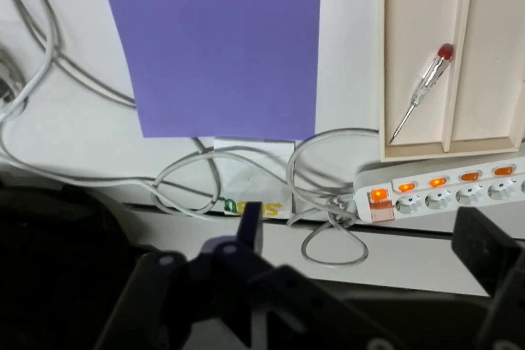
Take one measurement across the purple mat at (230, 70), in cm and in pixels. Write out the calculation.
True size ≈ 25.9 cm
Opposite edges: (129, 70), (316, 70)
Size in pixels = 316 - 129 = 187 px
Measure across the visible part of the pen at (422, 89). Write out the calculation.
True size ≈ 14.4 cm
Opposite edges: (390, 143), (451, 44)
Size in pixels = sqrt((451 - 390)^2 + (143 - 44)^2) = 116 px
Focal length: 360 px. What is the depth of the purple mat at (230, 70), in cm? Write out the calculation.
Depth = focal length * true size / size in pixels = 360 * 25.9 / 187 = 49.9 cm
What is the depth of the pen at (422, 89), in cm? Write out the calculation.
Depth = focal length * true size / size in pixels = 360 * 14.4 / 116 = 44.7 cm
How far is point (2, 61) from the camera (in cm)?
50.7
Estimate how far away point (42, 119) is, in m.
0.560
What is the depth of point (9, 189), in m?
0.631
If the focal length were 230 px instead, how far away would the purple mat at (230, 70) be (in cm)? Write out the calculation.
Depth = focal length * true size / size in pixels = 230 * 25.9 / 187 = 31.9 cm
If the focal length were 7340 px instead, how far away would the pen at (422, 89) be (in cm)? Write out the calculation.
Depth = focal length * true size / size in pixels = 7340 * 14.4 / 116 = 911.2 cm
